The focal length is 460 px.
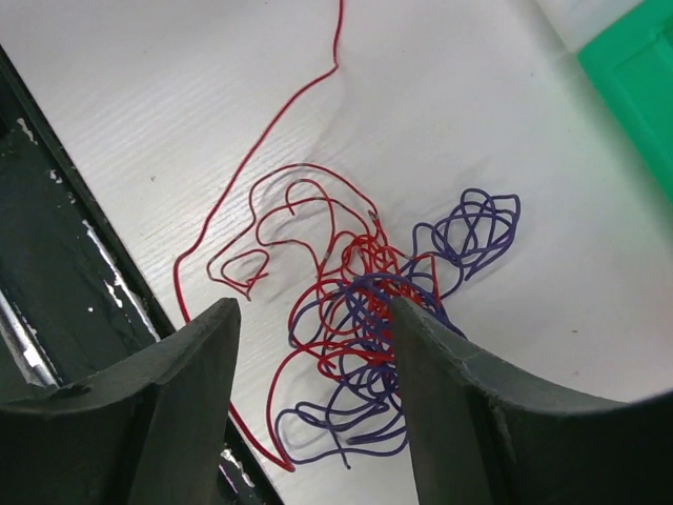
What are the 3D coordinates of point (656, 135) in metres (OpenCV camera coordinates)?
(0.136, -0.050, 0.197)

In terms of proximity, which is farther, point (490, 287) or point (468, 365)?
point (490, 287)

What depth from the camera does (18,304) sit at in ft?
0.786

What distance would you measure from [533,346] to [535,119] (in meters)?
0.114

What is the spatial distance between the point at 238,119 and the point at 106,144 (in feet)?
0.244

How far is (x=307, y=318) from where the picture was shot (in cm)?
23.6

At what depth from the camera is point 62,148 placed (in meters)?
0.247

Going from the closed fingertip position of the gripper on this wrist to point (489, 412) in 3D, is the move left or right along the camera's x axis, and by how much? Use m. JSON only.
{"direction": "right", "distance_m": 0.030}

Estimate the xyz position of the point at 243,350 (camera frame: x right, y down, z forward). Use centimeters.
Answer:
(-4.9, 5.2, 23.7)

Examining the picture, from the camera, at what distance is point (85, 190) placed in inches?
9.67

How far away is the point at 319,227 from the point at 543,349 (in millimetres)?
128

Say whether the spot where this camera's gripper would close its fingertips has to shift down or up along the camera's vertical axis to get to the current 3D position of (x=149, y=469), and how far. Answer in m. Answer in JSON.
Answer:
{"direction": "down", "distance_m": 0.018}

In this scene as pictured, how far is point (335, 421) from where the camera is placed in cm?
23.4

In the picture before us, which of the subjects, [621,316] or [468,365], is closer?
[468,365]

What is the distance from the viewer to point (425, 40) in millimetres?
237

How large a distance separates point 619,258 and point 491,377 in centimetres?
18.6

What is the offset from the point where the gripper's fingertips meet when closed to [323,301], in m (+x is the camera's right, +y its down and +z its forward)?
(0.001, 0.008, 0.086)

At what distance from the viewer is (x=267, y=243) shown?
237mm

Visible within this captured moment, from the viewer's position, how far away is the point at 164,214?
240mm

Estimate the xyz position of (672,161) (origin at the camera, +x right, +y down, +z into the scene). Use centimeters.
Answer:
(14.2, -3.8, 19.7)

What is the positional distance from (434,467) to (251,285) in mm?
158

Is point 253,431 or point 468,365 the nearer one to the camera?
point 468,365

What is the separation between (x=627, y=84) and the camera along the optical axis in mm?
197

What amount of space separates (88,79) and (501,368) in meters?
0.258

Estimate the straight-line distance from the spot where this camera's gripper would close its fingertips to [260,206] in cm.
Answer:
10.3
